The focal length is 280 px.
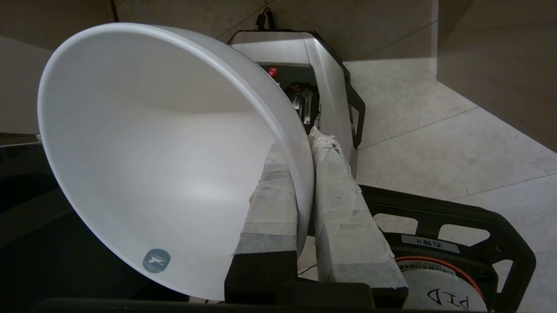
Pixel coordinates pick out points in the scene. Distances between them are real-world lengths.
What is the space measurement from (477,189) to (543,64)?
36.07 inches

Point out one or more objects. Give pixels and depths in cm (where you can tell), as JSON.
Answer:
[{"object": "dish", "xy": [148, 156]}, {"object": "tiled floor", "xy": [456, 130], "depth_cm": 106.7}]

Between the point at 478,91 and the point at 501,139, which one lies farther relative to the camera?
the point at 501,139

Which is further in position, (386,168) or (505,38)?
(386,168)

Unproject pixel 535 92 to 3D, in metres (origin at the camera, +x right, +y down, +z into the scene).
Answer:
(0.362, -0.093, 0.393)

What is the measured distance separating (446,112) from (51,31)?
1.499m

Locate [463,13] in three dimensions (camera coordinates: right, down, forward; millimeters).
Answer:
(447, -352, 678)

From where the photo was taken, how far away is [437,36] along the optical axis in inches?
37.78

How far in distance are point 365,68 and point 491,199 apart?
742 mm

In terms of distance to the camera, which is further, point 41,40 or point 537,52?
point 41,40

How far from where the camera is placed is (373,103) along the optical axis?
1112mm

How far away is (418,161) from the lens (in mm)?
1159

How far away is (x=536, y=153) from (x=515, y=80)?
0.819 meters

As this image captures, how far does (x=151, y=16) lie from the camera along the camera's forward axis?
1.227m

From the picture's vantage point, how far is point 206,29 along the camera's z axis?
1.178 meters

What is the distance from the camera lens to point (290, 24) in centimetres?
108.2

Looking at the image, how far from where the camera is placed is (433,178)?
1168mm

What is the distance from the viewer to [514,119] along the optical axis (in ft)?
1.500
